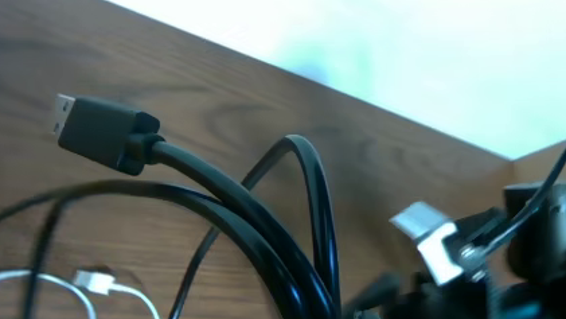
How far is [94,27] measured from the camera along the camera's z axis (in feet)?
1.45

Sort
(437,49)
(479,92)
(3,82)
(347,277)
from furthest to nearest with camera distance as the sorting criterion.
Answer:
1. (479,92)
2. (437,49)
3. (347,277)
4. (3,82)

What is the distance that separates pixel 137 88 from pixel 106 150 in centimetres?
34.6

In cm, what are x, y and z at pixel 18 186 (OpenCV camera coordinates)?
(-19.7, 2.1, 35.3)

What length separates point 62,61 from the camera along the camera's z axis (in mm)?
410

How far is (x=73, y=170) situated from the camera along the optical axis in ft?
1.25

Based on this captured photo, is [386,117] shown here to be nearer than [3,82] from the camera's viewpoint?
No

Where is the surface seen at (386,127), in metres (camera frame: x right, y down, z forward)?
(0.169, -0.052, 0.696)

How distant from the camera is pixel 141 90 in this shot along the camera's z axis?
1.467 feet

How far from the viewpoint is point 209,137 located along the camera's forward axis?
0.48 meters

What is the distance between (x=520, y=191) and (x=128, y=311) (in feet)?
1.04

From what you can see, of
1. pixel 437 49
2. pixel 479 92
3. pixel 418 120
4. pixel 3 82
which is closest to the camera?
pixel 3 82

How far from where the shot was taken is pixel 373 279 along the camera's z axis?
0.55 meters

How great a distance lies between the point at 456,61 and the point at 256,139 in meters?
0.31

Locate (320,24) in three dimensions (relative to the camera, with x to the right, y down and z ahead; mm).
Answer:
(45, -155, 511)

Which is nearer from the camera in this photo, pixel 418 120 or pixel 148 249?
pixel 148 249

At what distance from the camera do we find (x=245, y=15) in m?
0.49

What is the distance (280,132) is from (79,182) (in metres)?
0.23

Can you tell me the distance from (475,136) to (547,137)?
7.39 inches

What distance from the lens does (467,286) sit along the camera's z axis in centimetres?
25.7

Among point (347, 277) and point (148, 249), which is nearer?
point (148, 249)

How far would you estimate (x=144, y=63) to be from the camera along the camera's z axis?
46.1 centimetres

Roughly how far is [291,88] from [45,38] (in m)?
0.28
